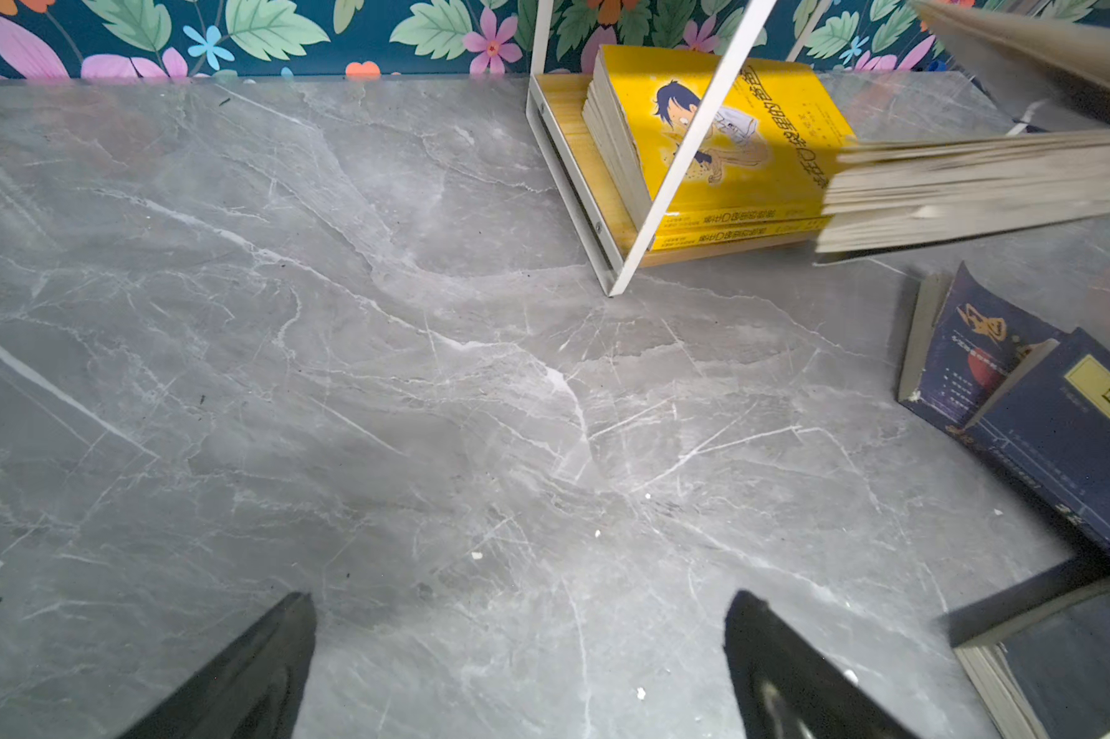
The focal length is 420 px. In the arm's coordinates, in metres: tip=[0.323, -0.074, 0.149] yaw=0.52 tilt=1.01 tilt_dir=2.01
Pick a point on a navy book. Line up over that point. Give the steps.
Navy book: pixel (972, 333)
Spot straight below the gripper: (481, 635)
Offset right in the picture ≈ 0.386 m
Offset up in the picture ≈ 0.197 m
Picture right, in the arm's axes = (cos(yaw), sin(yaw)) = (cos(0.52), sin(0.52)) = (0.868, 0.497)
Picture up, in the arm's axes = (-sin(yaw), cos(yaw)) = (-0.497, 0.868)
Move = offset right * picture right + offset up * picture up = 0.386 * (0.868, 0.497) + 0.197 * (-0.497, 0.868) = (0.237, 0.363) m
New position = tip + move = (0.323, -0.074) + (0.237, 0.363) = (0.560, 0.289) m
Length of the move = sqrt(0.237^2 + 0.363^2) = 0.434 m
Lined up to begin with (within 0.02 m)? 0.434 >= 0.02, so no
